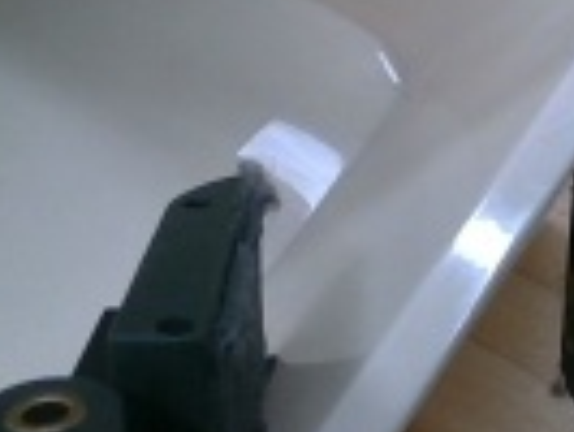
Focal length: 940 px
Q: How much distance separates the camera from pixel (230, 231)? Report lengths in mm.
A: About 88 millimeters.
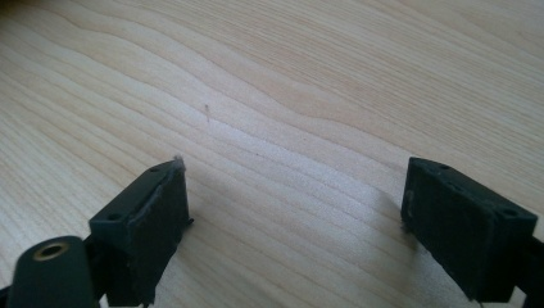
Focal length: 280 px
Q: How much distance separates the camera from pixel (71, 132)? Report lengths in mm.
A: About 125 millimeters.
